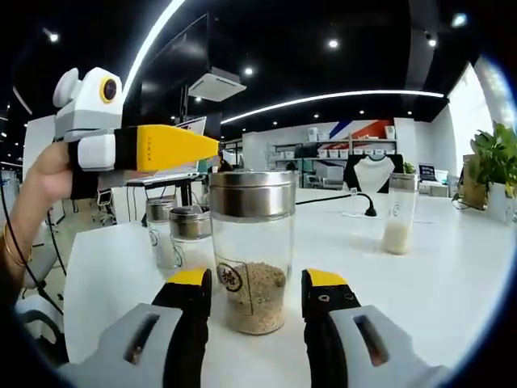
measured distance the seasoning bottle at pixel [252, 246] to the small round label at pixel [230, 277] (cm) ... 2.6
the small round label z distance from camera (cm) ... 9.4
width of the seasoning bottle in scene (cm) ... 4.8
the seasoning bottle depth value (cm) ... 8.9
